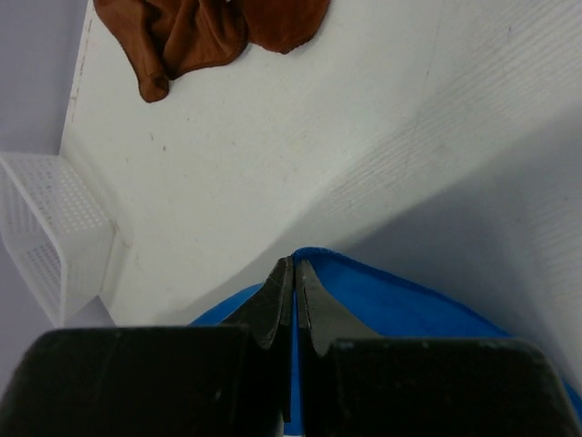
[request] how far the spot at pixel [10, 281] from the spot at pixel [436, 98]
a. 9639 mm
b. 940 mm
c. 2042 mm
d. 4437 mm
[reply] b. 940 mm
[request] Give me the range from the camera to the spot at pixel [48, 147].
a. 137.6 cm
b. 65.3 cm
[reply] b. 65.3 cm
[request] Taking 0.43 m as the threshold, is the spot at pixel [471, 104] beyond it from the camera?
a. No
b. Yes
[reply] a. No
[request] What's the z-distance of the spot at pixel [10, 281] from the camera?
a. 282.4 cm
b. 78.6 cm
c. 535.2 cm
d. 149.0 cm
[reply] b. 78.6 cm
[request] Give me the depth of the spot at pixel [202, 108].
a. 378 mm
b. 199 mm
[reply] a. 378 mm
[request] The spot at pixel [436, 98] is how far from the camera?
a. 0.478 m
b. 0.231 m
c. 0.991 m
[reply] b. 0.231 m
